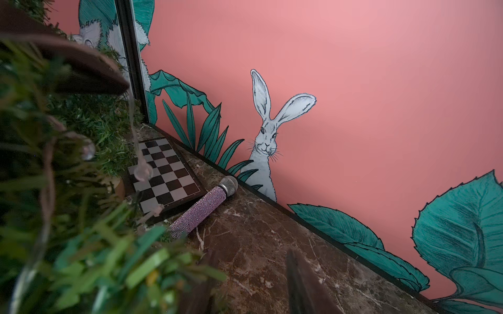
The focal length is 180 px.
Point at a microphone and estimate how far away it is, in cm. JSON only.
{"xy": [200, 211], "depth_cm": 39.3}
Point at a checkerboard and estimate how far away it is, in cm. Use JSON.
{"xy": [171, 185], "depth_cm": 44.2}
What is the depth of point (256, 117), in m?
0.463
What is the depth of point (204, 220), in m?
0.419
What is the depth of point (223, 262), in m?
0.356
